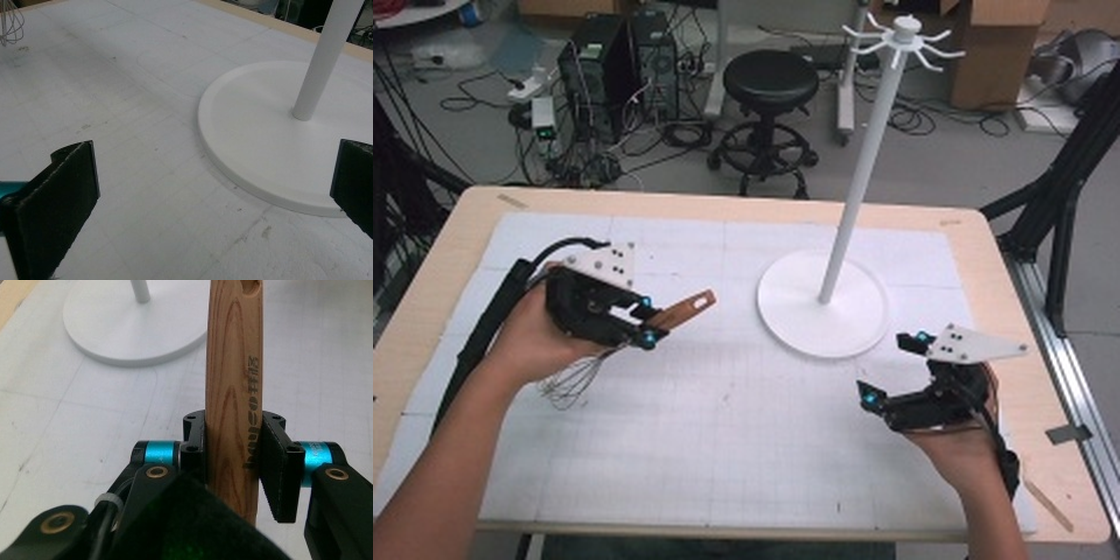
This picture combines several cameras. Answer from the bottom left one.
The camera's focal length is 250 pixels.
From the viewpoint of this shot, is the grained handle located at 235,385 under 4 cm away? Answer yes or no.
No
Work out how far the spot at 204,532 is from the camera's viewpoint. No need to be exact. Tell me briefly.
5 cm.
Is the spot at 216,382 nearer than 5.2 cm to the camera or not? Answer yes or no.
No
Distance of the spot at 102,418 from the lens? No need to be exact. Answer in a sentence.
I'd estimate 27 cm.
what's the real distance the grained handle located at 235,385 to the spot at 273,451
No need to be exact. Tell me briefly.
Around 3 cm.
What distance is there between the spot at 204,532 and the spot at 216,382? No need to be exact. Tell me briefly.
roughly 5 cm
